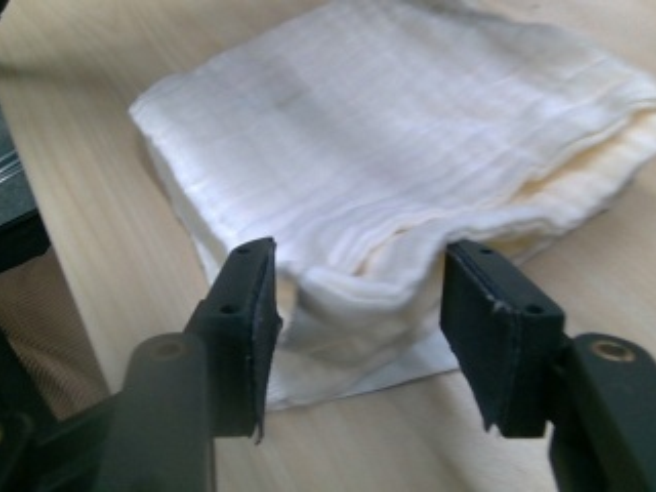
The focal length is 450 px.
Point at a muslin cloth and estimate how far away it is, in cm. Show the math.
Pixel: (413, 126)
Edges: (207, 270), (637, 72)
Size in the image = √((637 - 207)² + (270 - 72)²) = 473 px
Real size ≈ 14.9 cm
Depth = focal length · real size / size in the image = 450 · 14.9 / 473 = 14.2 cm
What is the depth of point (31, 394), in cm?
21.1
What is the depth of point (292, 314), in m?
0.10
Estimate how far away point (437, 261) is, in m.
0.10
